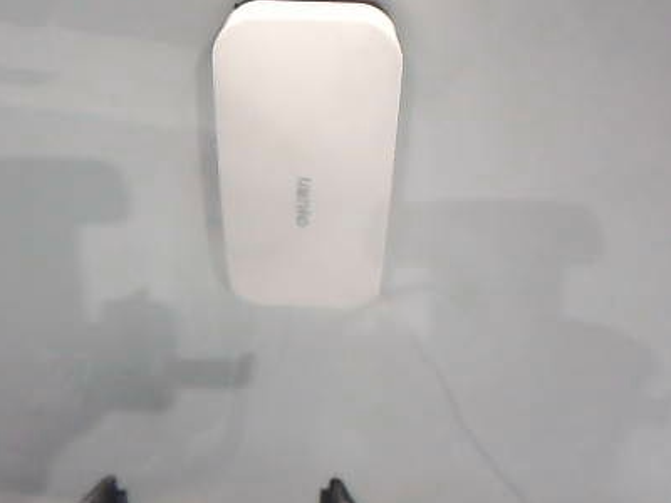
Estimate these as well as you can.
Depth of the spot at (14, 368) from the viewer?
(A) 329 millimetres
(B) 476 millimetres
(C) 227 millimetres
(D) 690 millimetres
(A)
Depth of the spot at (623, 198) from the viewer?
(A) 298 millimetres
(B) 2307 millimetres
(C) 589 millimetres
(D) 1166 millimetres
(A)
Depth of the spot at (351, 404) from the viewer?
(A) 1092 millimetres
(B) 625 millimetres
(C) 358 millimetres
(C)
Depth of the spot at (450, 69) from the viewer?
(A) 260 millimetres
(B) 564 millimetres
(A)
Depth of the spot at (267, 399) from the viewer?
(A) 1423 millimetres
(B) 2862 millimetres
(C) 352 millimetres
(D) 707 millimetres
(C)
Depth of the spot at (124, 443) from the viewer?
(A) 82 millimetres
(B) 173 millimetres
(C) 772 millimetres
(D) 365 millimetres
(D)
